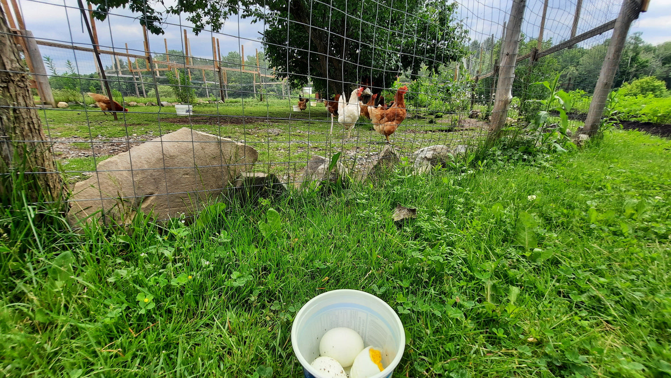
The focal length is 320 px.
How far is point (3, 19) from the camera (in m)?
1.07
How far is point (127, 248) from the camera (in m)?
1.15
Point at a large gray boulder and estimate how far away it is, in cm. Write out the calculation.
Location: (162, 177)
Edge pixels: (70, 204), (254, 149)
Apparent size = sqrt((254 - 70)^2 + (204 - 149)^2) = 192 px
Physical size ≈ 79.5 cm
Depth = focal length * physical size / apparent size = 320 * 79.5 / 192 = 132.5 cm
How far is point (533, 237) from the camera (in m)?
1.22
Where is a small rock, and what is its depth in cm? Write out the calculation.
Location: (257, 186)
Edge pixels: (233, 188), (286, 186)
Apparent size = sqrt((286 - 233)^2 + (188 - 186)^2) = 53 px
Physical size ≈ 23.5 cm
Depth = focal length * physical size / apparent size = 320 * 23.5 / 53 = 141.9 cm
